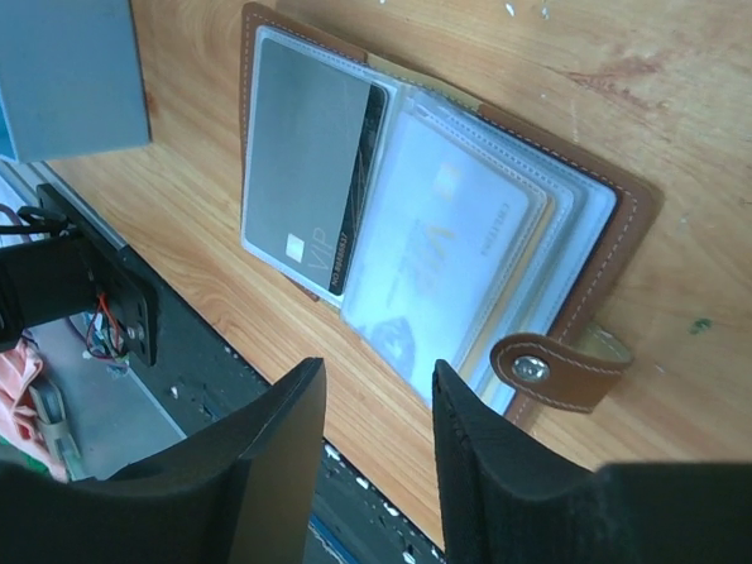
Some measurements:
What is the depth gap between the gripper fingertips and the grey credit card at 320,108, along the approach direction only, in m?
Roughly 0.092 metres ahead of the tips.
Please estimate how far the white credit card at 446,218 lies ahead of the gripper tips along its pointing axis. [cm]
4.7 centimetres from the fingertips.
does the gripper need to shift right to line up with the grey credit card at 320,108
No.
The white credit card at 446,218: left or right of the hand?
Easy: right.
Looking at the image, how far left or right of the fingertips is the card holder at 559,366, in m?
About 0.048 metres to the right.
